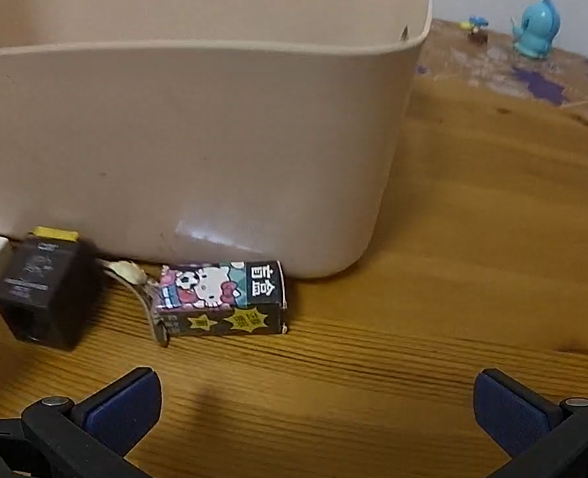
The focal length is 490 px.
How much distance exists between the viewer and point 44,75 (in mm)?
146

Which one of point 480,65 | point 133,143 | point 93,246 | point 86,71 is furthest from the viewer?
point 480,65

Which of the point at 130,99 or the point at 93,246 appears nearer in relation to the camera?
the point at 130,99

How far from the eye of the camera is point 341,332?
20.7 centimetres

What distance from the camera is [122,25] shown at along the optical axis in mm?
328

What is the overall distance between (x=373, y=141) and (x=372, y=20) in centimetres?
16.7

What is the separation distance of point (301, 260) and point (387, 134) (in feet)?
0.216

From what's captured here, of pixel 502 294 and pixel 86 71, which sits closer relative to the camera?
pixel 86 71

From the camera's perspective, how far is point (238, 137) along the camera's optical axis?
160 mm

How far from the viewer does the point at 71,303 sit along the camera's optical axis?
190mm

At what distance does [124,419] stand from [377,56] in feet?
0.402

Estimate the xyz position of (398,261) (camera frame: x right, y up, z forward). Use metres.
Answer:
(0.052, -0.011, 0.239)

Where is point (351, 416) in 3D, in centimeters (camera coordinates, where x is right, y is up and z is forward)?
(2.1, -6.8, 17.9)

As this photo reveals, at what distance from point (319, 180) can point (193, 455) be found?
110mm

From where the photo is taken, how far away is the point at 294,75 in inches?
5.57

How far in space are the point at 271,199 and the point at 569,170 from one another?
9.80 inches

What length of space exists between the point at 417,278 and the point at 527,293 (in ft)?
0.191

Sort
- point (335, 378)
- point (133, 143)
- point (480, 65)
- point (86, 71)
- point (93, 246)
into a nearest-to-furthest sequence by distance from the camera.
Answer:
point (86, 71), point (133, 143), point (335, 378), point (93, 246), point (480, 65)

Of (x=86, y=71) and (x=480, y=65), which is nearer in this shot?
(x=86, y=71)

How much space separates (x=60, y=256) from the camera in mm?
191

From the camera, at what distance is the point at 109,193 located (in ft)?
0.607

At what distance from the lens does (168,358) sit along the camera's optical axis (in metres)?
0.194

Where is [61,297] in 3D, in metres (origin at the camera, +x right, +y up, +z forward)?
(-0.095, -0.023, 0.183)
